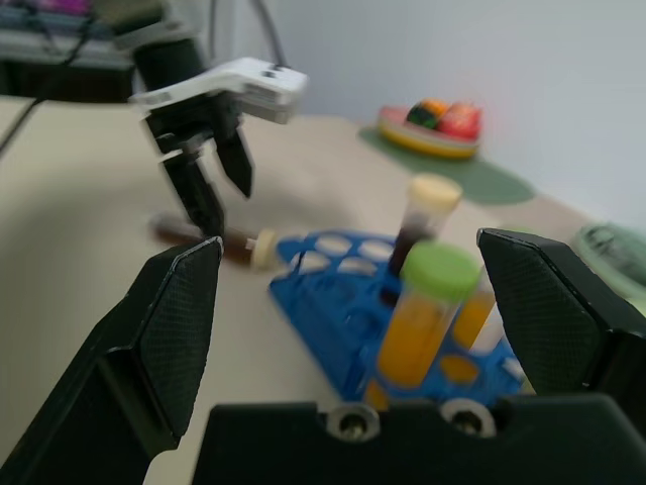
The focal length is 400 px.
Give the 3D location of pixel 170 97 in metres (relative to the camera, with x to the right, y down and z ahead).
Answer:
(-0.093, -0.091, 0.249)

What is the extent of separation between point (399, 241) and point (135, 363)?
236mm

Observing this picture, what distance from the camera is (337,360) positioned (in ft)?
0.80

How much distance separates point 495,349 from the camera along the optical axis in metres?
0.24

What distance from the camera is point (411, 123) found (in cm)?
70.2

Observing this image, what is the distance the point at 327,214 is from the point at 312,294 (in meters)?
0.20

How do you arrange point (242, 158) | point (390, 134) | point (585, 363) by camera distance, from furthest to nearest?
1. point (390, 134)
2. point (242, 158)
3. point (585, 363)

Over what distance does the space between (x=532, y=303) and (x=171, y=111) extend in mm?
247

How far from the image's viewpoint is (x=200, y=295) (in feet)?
0.28

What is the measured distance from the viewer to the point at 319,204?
0.46 meters

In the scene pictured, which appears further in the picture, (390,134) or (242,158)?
(390,134)

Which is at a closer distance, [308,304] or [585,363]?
[585,363]

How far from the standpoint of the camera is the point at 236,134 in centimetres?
30.6

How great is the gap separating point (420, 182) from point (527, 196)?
0.46m

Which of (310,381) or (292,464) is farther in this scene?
(310,381)

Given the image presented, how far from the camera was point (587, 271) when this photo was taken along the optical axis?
71 millimetres

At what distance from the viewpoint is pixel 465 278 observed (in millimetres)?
170

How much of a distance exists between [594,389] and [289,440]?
0.168ft

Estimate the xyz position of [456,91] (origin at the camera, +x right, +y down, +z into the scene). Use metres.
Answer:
(0.269, -0.293, 0.770)

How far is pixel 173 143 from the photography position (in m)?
0.26

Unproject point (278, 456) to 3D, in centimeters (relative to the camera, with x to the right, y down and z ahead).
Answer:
(-0.4, 2.2, 4.1)

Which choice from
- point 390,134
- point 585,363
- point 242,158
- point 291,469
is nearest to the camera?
point 291,469

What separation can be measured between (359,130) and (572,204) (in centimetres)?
38.0
